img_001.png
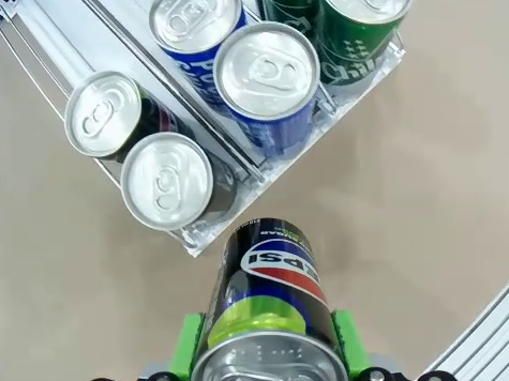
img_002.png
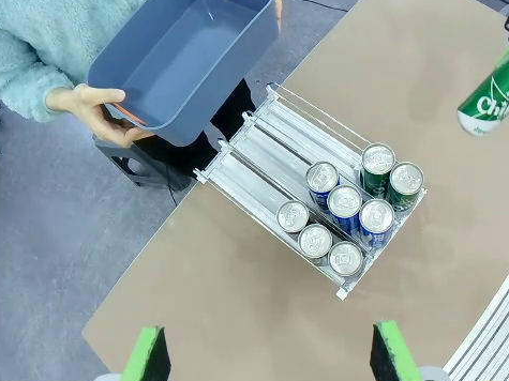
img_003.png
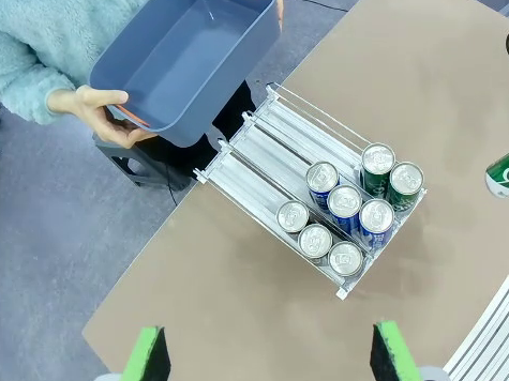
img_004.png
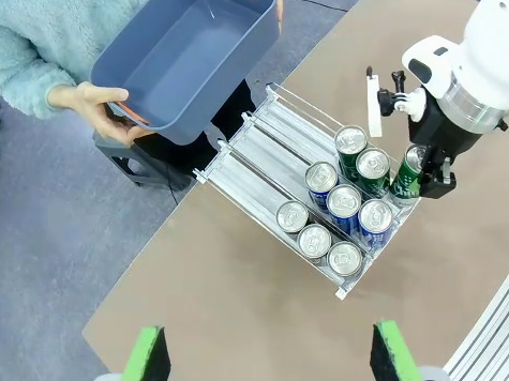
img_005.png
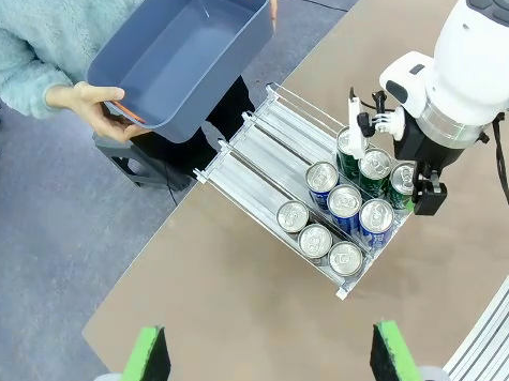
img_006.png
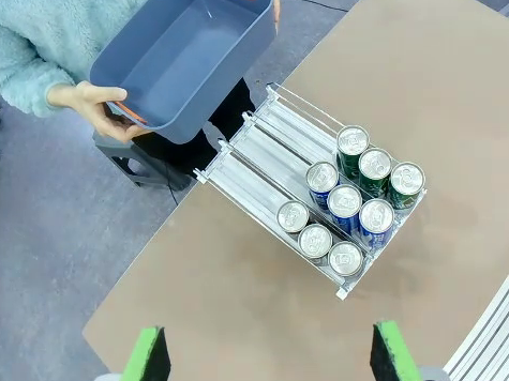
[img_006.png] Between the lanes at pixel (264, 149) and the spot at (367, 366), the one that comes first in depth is the spot at (367, 366).
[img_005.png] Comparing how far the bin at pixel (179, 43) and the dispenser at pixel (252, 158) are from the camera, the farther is the dispenser.
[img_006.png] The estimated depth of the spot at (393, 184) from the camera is 0.54 m.
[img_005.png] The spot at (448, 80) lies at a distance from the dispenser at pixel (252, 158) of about 0.50 m.
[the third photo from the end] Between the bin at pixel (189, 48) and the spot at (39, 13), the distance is 0.28 m.
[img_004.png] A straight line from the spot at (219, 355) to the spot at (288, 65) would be 1.58 m long.
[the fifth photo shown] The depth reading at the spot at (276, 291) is 0.68 m.
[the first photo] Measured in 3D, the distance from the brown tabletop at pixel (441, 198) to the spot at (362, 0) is 0.20 m.
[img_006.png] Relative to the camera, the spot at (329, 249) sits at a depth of 0.56 m.
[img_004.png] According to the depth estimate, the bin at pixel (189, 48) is 0.64 m from the camera.
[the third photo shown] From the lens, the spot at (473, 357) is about 0.66 m away.
